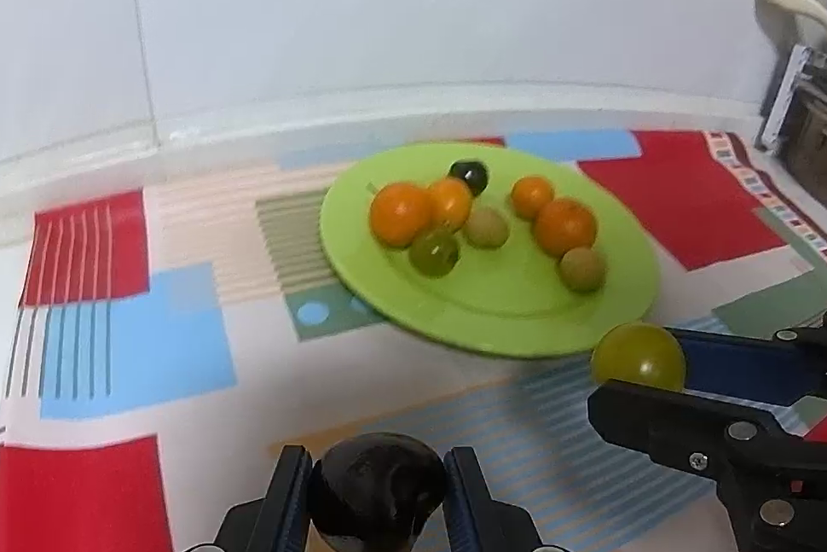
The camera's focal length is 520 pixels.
Rotate the picture so its right edge becomes the top. Is the dark purple round fruit @ (375, 490) now below or above the green round fruit @ (636, 351)?
a. above b. below
b.
For an observer opposite the camera and looking at it, does the dark purple round fruit @ (375, 490) appear to the right of the green round fruit @ (636, 351)?
a. yes b. no
a.
